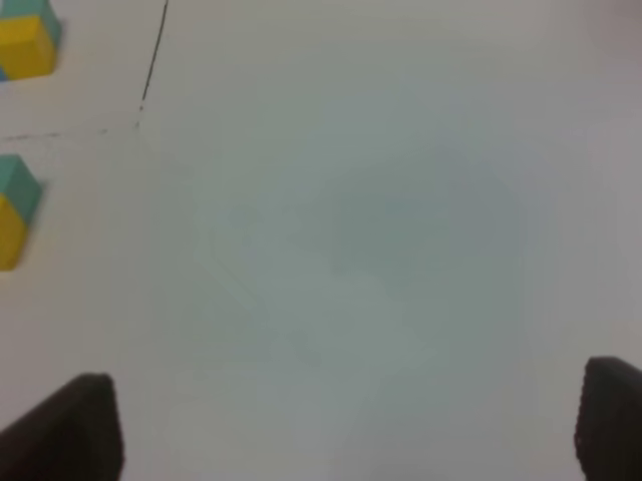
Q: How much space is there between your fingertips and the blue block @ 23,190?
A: About 416 millimeters
